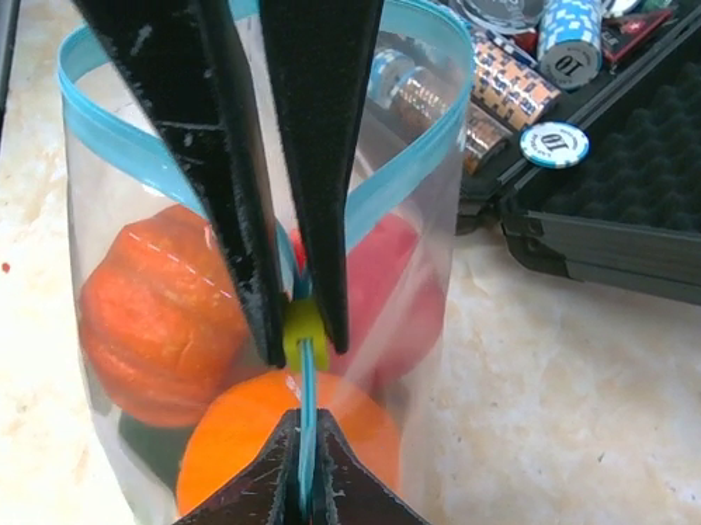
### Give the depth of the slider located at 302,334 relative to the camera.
About 11.4cm

